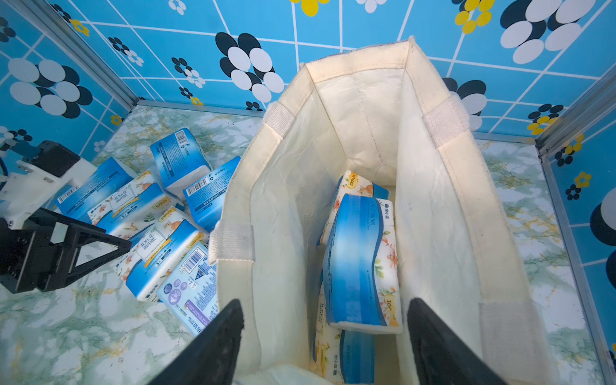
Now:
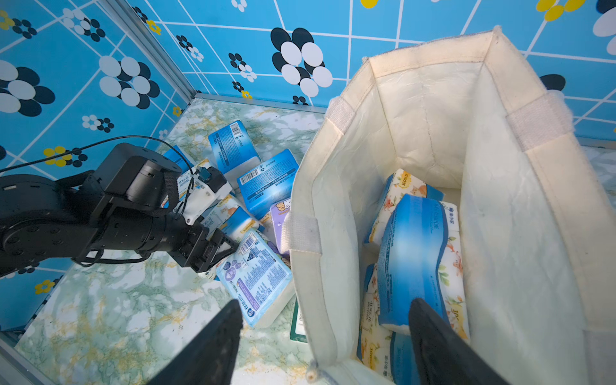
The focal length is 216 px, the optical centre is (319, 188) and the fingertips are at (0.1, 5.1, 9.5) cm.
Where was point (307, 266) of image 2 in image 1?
[236, 274]
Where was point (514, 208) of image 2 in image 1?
[432, 200]
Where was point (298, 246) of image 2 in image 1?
[227, 255]
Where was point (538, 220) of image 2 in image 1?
[449, 208]
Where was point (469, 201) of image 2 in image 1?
[400, 196]
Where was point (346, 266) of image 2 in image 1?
[285, 270]
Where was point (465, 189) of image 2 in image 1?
[397, 186]
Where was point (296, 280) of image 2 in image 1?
[220, 290]
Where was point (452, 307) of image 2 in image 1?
[386, 297]
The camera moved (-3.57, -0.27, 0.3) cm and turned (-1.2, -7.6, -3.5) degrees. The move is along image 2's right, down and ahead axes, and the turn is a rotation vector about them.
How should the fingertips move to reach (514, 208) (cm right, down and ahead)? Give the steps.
In image 1: (432, 200)
Lens distortion: small
Without the rotation = (432, 200) rotated by (1.2, 7.6, 3.5) degrees = (470, 205)
Disparity in x = 470 - 514 = -44 px
Pixels from centre = 470 - 319 = 151 px
Depth = (focal length × move right - pixels from centre × move ahead) / disparity = (216 × (-3.57) - 151 × 0.3) / (-44) = (-771.12 - 45.3) / (-44) = -816.42 / (-44) = 18.6 cm
Right of the camera ≈ 16.7 cm
Down from the camera ≈ 1.6 cm
Offset = (right, down, depth) - fingertips = (16.7, 1.6, 18.6) - (0.1, 5.1, 9.5) = (16.6, -3.5, 9.1) cm
Between the fingers? no
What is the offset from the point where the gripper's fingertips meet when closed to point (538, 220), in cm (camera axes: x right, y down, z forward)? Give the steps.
In image 1: (449, 208)
Lens distortion: small
Without the rotation = (449, 208) rotated by (1.2, 7.6, 3.5) degrees = (490, 215)
Disparity in x = 490 - 538 = -48 px
Pixels from centre = 490 - 319 = 171 px
Depth = (focal length × move right - pixels from centre × move ahead) / disparity = (216 × (-3.57) - 171 × 0.3) / (-48) = (-771.12 - 51.3) / (-48) = -822.42 / (-48) = 17.1 cm
Right of the camera = (x - centre x) × depth / focal length = (538 - 319) × 17.1 / 216 = 17.3 cm
Down from the camera = (y - centre y) × depth / focal length = (220 - 188) × 17.1 / 216 = 2.5 cm
Offset = (right, down, depth) - fingertips = (17.3, 2.5, 17.1) - (0.1, 5.1, 9.5) = (17.2, -2.6, 7.6) cm
Between the fingers? no
